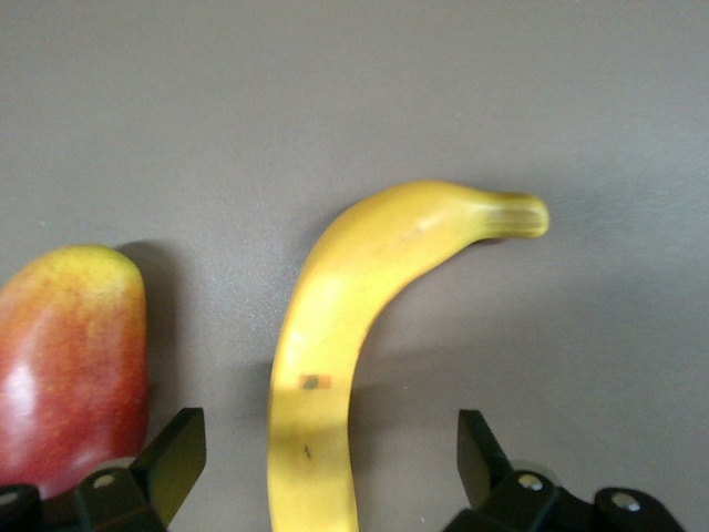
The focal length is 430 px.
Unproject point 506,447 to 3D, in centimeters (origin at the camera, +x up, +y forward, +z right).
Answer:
(-7.9, 19.2, 6.7)

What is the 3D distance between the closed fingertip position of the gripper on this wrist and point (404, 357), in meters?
0.050

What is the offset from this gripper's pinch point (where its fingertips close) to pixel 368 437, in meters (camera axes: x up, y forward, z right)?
(-0.014, 0.033, 0.015)

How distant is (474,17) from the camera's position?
0.188 metres

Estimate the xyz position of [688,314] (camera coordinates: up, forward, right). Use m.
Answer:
(-0.019, 0.185, 0.144)

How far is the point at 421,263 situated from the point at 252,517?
147mm

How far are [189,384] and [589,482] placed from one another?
188 millimetres

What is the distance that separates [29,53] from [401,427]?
0.813 feet

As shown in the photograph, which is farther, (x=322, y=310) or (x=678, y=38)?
(x=678, y=38)

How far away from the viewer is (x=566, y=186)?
18.8 centimetres

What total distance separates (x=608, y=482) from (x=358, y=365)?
12.3cm

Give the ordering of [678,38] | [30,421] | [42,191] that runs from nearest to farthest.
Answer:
[30,421] < [678,38] < [42,191]

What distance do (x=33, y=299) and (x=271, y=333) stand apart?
0.092 meters

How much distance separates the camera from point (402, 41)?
190mm

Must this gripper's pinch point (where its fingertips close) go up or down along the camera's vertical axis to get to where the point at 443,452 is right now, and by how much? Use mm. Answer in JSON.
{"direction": "down", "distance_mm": 21}

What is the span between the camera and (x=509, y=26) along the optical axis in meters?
0.187

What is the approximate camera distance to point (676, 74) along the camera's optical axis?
18.2 centimetres

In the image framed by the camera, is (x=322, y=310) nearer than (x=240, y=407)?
Yes

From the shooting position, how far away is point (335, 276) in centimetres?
15.8

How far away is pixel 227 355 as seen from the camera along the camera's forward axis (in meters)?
0.201

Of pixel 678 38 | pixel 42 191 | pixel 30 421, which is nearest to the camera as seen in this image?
pixel 30 421

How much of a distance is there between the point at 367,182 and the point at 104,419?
0.467 feet

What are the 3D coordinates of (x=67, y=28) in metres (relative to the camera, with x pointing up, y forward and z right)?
(0.114, 0.201, -0.137)

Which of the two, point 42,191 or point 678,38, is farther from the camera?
point 42,191

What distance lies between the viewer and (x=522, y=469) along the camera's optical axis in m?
0.113

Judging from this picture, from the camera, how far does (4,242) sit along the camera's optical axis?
20.6 cm

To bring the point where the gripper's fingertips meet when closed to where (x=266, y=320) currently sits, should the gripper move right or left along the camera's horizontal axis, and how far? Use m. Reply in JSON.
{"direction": "left", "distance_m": 0.032}
